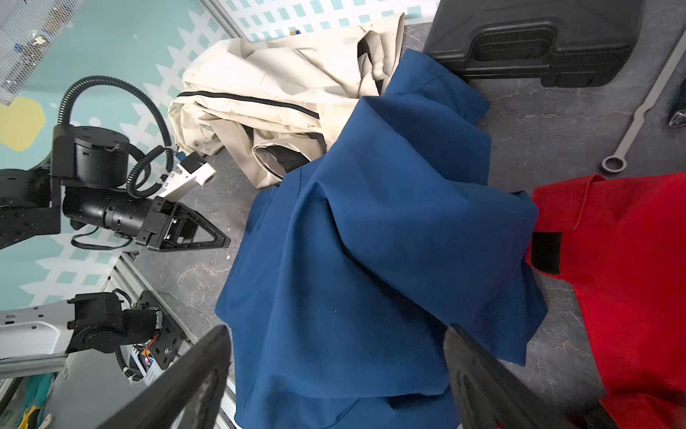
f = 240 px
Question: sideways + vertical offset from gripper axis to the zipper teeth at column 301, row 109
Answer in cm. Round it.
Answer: It's 7 centimetres left and 4 centimetres up in the gripper's frame.

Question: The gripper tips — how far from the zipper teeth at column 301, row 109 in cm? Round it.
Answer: Around 41 centimetres, I'd say.

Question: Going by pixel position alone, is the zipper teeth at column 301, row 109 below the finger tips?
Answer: No.

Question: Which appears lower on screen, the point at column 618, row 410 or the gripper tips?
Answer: The point at column 618, row 410 is lower in the camera image.

